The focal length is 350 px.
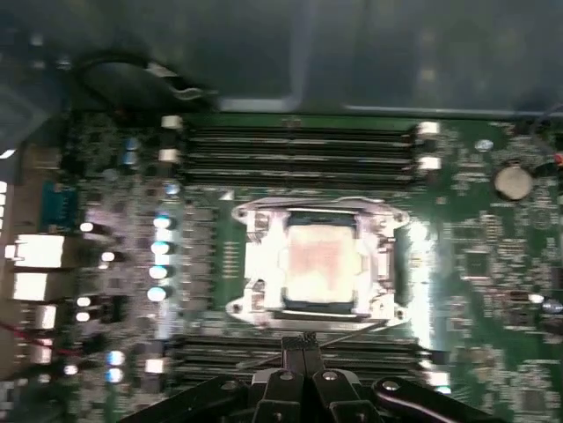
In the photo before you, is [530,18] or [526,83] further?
[526,83]

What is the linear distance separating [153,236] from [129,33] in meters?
0.109

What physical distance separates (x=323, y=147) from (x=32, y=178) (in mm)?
166

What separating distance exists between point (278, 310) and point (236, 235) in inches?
1.95

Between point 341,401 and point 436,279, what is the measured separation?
5.19 inches

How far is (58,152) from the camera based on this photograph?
19.0 centimetres

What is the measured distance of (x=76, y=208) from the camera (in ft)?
0.692

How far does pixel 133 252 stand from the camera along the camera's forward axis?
0.207m

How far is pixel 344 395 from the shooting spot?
0.098 m

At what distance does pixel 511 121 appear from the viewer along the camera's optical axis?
0.702 ft

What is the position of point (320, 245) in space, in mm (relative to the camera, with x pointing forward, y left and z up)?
(198, -23, -17)

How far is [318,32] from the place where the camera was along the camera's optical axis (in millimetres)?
143

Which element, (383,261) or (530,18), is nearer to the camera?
(530,18)

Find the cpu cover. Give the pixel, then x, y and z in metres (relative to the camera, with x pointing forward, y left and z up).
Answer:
(264, 265), at (0.200, 0.009, -0.029)

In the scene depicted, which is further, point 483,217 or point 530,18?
point 483,217

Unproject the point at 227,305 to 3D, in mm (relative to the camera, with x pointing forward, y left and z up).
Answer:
(202, 30, -52)

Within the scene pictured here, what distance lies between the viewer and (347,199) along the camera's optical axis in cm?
20.7

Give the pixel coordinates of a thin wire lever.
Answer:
[354,335]

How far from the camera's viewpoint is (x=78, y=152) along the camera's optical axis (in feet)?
0.707
